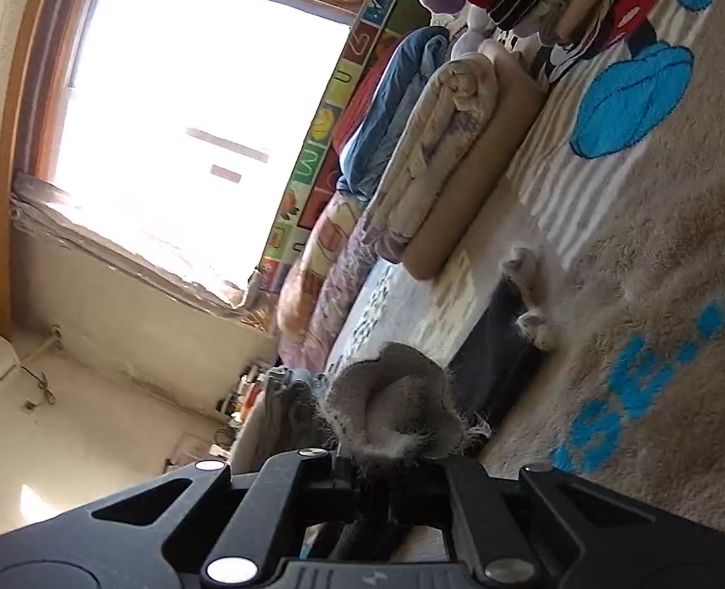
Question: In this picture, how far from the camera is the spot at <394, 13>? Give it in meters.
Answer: 1.503

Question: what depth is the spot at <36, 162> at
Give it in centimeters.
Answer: 194.2

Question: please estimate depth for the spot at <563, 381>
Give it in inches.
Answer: 7.2

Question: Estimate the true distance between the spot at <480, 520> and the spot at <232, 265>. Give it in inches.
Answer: 81.3

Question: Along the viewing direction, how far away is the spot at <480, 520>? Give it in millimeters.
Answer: 67

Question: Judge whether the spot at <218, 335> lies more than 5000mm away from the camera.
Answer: No

